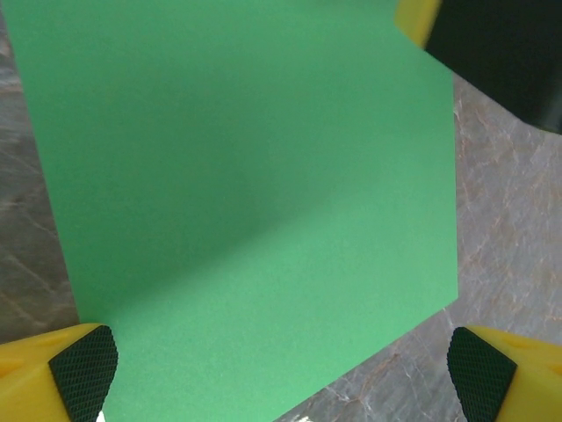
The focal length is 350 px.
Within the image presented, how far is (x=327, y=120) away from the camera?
5.27 inches

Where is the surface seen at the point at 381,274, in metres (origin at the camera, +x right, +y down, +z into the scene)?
(0.049, 0.029, 0.161)

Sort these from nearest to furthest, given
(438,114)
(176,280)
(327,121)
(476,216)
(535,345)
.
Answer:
1. (535,345)
2. (176,280)
3. (327,121)
4. (438,114)
5. (476,216)

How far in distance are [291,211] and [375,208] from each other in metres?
0.047

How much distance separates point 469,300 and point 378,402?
0.093 m

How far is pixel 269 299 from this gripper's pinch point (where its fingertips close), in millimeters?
31

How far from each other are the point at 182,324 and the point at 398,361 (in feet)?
0.403

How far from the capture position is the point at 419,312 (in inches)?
7.21

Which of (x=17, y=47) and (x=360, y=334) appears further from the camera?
(x=360, y=334)

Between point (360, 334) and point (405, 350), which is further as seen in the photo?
point (405, 350)

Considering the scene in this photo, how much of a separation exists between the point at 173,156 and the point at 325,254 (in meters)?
0.071

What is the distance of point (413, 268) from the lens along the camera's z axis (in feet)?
0.578

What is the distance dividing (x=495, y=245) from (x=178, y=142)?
22.4 cm

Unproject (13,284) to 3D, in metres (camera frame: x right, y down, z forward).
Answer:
(-0.063, 0.017, 0.081)

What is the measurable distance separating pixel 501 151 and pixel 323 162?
160mm

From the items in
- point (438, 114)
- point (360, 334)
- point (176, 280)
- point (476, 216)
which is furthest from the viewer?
point (476, 216)

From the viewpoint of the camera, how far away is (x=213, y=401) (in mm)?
114

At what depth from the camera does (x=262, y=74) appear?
0.378 ft

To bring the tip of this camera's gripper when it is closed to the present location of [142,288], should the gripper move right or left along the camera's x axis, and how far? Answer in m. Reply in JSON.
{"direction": "left", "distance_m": 0.039}

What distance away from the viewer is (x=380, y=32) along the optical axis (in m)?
0.147

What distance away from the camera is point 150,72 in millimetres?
94

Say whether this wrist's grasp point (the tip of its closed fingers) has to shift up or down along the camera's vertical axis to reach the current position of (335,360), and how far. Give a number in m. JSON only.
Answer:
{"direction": "down", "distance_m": 0.029}

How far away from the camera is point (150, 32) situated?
0.094 metres

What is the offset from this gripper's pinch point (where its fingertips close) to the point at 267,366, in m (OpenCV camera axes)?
(-0.005, 0.022, 0.033)

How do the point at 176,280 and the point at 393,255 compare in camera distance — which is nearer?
the point at 176,280

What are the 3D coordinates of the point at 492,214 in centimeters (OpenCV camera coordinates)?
(14.1, 0.2, 22.5)

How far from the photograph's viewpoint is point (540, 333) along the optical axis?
300 mm
